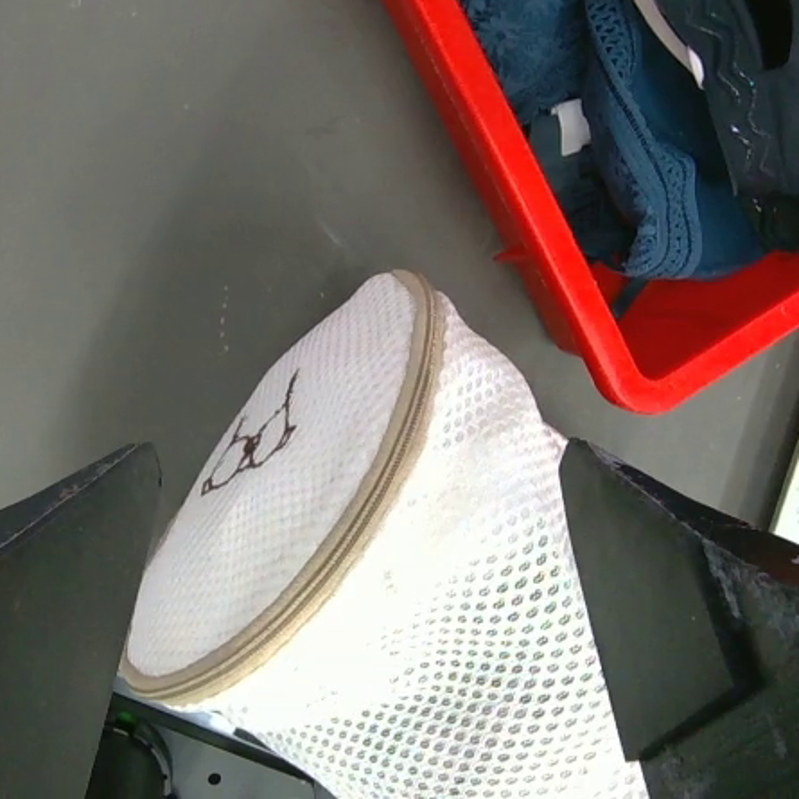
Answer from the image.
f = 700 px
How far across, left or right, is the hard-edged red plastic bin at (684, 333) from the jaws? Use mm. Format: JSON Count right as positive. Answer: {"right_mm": 134}
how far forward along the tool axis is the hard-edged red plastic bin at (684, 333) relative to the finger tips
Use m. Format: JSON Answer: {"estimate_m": 0.116}
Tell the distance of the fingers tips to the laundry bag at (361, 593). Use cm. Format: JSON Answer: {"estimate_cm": 5.1}
